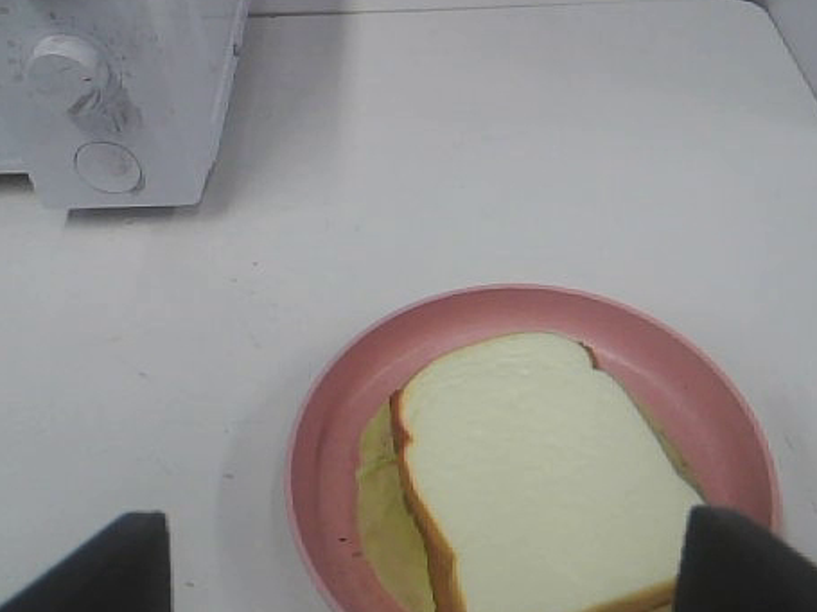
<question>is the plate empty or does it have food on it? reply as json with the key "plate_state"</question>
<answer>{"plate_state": "has food on it"}</answer>
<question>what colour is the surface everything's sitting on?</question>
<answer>white</answer>
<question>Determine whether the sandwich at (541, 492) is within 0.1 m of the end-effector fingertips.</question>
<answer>no</answer>
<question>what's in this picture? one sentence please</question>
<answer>a slice of white bread sits on top of something yellowish-green on a round pink plate, with a white appliance with a knob at the top left of a white surface and the dark gripper tips at the bottom edges.</answer>
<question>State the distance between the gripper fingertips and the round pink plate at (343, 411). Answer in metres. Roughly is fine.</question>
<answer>0.31</answer>
